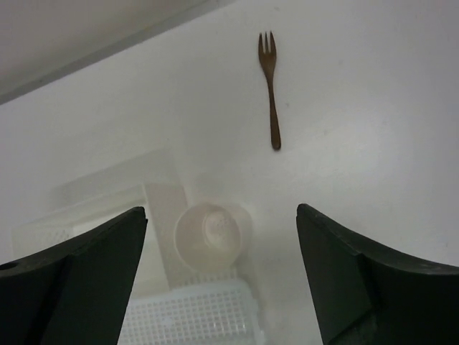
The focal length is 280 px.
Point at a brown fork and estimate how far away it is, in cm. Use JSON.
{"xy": [270, 90], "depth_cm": 37.5}
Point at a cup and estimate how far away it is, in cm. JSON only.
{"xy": [213, 233], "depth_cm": 38.1}
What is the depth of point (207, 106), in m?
0.398
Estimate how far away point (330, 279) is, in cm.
10.0
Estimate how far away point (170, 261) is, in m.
0.303
